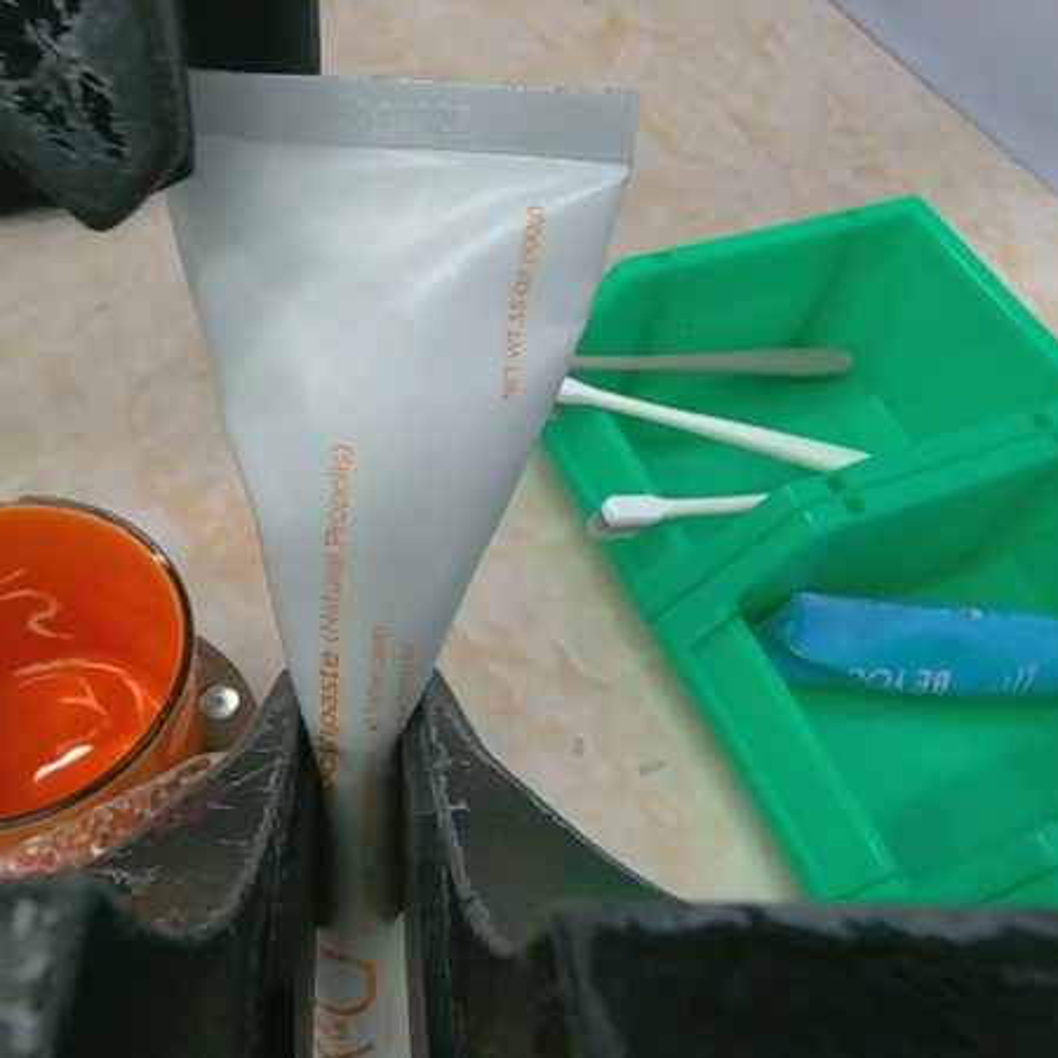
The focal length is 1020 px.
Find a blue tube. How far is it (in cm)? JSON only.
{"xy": [854, 645], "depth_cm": 35.0}
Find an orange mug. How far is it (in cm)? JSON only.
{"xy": [10, 668], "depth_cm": 29.8}
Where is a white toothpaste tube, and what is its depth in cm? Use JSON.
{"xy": [391, 203], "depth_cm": 10.1}
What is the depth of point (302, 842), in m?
0.09
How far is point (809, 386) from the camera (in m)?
0.46
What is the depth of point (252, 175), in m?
0.10
